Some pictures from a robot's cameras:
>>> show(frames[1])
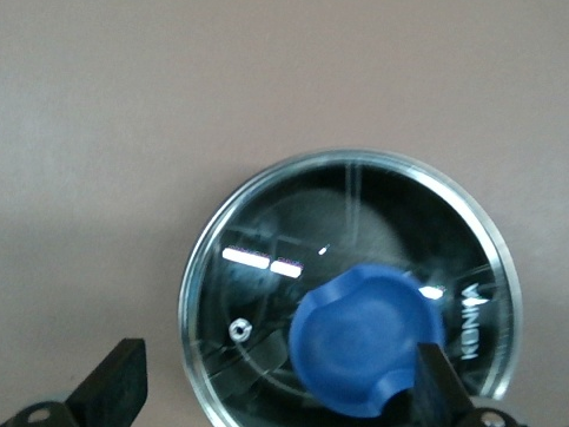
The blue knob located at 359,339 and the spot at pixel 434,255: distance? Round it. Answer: 4 inches.
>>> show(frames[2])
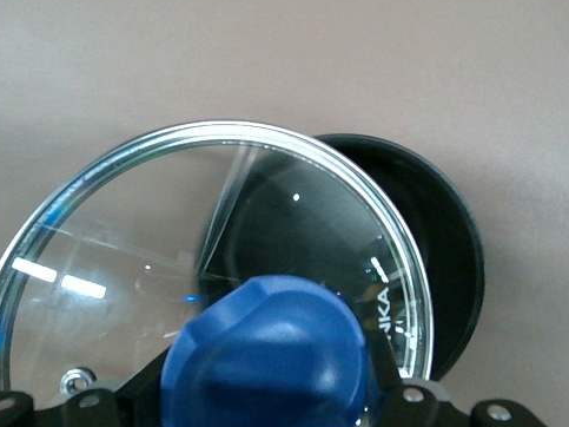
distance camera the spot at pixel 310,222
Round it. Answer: 10 inches.
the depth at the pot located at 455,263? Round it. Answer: 12 inches.
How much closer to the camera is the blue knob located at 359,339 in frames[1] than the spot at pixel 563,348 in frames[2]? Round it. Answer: 7 inches.
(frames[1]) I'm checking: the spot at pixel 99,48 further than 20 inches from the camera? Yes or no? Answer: No.
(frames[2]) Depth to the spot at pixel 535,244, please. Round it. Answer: 14 inches.
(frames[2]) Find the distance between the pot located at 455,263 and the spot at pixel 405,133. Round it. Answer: 4 inches.
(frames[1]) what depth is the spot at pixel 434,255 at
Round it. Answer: 11 inches.
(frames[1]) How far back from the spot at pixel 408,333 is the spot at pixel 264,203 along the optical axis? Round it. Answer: 3 inches.
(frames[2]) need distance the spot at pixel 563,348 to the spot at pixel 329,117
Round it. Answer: 10 inches.
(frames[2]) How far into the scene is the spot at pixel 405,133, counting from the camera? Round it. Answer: 13 inches.
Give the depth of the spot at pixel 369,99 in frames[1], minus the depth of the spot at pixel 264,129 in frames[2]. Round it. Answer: 4 inches.
